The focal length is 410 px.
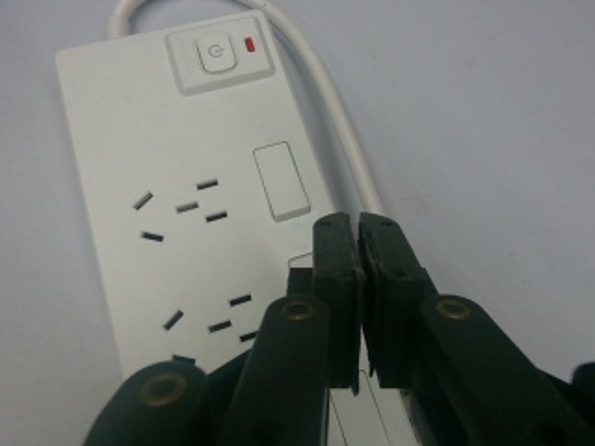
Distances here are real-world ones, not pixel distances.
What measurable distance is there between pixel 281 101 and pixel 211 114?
1.08 inches

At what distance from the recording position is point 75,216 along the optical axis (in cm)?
16.8

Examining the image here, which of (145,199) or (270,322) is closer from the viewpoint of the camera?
(270,322)

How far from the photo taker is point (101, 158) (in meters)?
0.15

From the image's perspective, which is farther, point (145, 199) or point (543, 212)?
point (543, 212)

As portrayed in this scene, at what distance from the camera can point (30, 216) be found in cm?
16.8

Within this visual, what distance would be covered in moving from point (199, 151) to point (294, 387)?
0.11m

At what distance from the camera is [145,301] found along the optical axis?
13.9cm

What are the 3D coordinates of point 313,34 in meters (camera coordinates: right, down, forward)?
(0.008, -0.090, 0.193)

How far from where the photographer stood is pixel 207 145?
15.2cm

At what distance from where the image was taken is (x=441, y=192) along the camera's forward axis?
0.581ft

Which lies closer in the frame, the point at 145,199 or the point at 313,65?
the point at 145,199

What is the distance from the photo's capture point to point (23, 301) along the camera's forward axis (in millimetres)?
160

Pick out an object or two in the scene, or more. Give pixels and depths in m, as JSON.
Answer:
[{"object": "white power strip", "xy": [155, 186], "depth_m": 0.148}]

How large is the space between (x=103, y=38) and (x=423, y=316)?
191 millimetres

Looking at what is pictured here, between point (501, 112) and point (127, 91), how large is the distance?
16.5cm

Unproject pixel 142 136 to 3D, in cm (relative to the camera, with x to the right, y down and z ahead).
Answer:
(-5.7, -3.2, 15.2)

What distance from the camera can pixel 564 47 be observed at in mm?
197
